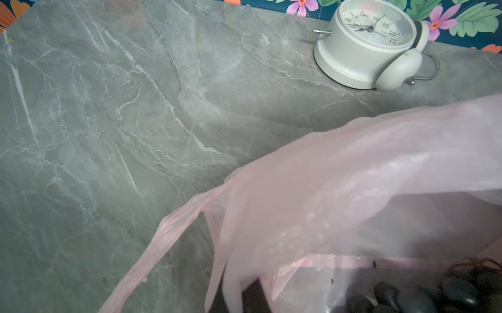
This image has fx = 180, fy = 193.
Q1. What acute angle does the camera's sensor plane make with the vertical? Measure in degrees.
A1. 64

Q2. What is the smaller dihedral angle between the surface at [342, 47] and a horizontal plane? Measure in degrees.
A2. 88

